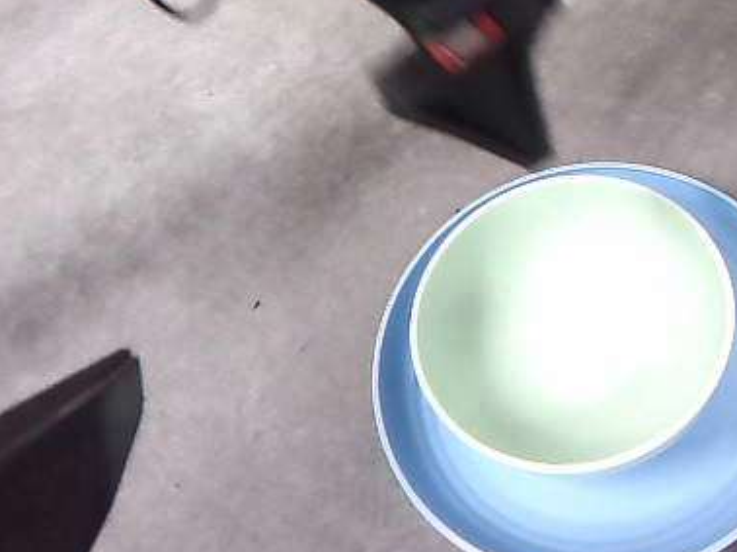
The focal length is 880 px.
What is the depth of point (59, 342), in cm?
50.6
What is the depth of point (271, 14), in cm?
63.7
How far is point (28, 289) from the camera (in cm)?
53.7
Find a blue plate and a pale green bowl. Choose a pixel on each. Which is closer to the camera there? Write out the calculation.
Blue plate: pixel (646, 519), depth ≈ 36.3 cm
Pale green bowl: pixel (572, 332), depth ≈ 41.8 cm
Compare the depths: 36.3 < 41.8
Closer: blue plate
